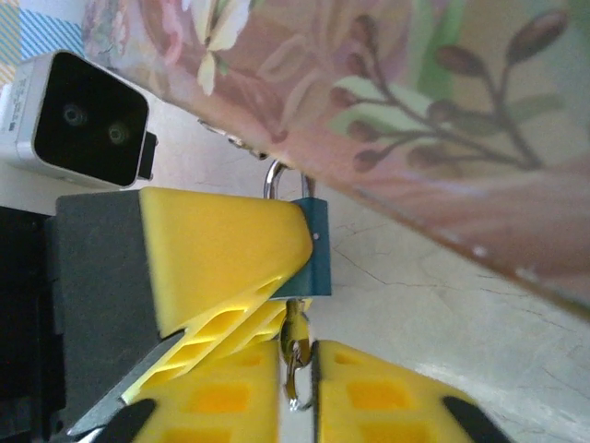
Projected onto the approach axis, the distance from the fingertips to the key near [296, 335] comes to 0.7 centimeters.
